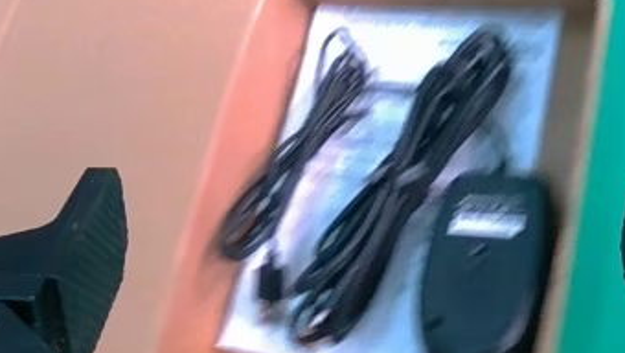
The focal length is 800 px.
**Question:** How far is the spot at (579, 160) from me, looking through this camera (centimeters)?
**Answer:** Approx. 34.5 cm.

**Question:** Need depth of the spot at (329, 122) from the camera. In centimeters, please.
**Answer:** Approx. 42.5 cm.

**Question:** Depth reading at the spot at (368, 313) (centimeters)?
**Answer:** Approx. 38.8 cm.

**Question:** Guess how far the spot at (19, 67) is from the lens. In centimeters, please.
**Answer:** Approx. 54.3 cm.

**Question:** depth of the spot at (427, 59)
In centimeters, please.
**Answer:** Approx. 41.8 cm.

